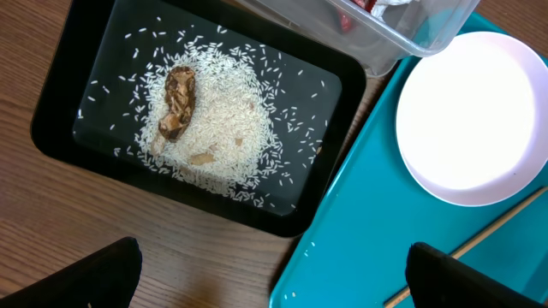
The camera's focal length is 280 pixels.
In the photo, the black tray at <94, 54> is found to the left of the gripper.
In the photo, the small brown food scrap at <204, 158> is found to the left of the gripper.
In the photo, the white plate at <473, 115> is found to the right of the gripper.
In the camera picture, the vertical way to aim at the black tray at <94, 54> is up.
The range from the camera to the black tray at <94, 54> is 27.3 centimeters.
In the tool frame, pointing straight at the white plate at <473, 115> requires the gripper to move down.
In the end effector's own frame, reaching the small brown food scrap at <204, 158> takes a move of 7.4 centimeters left, 6.0 centimeters down and 19.0 centimeters forward.
